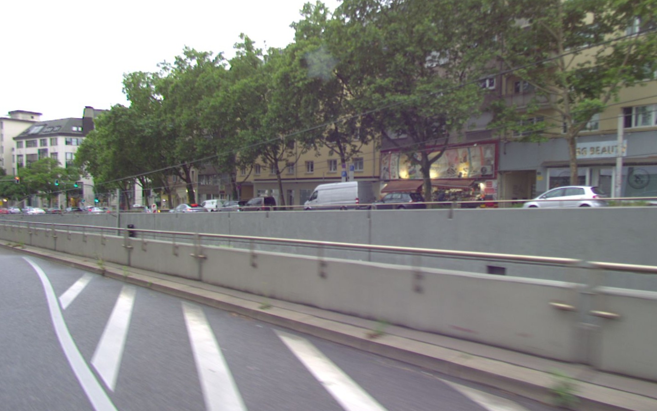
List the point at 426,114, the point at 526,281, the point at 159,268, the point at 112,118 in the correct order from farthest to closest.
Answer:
1. the point at 112,118
2. the point at 426,114
3. the point at 526,281
4. the point at 159,268

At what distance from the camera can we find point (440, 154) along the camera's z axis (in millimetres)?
33256

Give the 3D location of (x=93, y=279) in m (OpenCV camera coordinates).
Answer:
(-5.01, 1.54, 10.19)

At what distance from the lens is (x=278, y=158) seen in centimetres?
4763

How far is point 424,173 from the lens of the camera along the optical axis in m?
33.5

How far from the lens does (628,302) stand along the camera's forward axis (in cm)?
1052

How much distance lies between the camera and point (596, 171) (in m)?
29.8

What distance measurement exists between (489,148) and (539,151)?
3829 mm

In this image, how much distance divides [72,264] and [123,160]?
62.3 metres

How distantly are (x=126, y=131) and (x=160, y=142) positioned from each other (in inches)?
179

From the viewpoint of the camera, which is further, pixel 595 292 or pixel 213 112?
pixel 213 112

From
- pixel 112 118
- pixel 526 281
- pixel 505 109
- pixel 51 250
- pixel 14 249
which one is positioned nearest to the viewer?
pixel 526 281

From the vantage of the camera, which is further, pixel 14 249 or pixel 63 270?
pixel 14 249

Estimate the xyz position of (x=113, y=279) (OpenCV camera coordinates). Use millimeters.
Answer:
(-4502, 1525, 9983)

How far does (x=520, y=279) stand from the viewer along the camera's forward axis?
40.9 feet

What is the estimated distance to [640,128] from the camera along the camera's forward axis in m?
27.0

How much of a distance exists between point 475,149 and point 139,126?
38.6 metres

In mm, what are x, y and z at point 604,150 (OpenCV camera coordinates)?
(17630, -3456, 28503)

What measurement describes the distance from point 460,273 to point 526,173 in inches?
1049

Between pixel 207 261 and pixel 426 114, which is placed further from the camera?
pixel 426 114

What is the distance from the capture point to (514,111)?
26610mm

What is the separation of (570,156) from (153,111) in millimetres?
51253

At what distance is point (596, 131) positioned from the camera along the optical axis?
2902 cm
